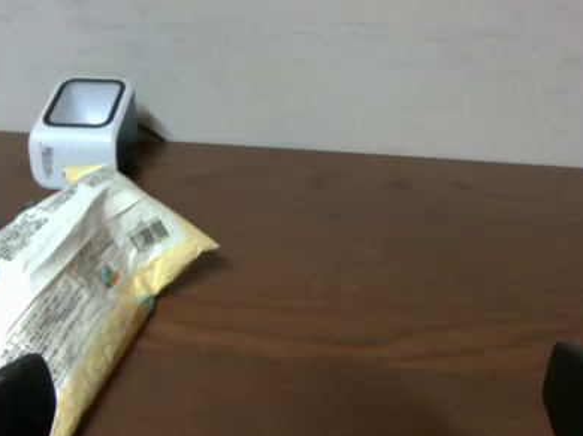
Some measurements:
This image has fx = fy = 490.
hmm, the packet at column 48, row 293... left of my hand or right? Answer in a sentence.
With respect to the fingers, the packet at column 48, row 293 is located on the left.
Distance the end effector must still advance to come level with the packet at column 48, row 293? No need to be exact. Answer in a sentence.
The approach-axis offset between the TCP and the packet at column 48, row 293 is 0.16 metres.
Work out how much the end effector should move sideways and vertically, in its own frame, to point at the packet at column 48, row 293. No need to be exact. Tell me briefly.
Shift 0.14 metres left and 0.08 metres down.
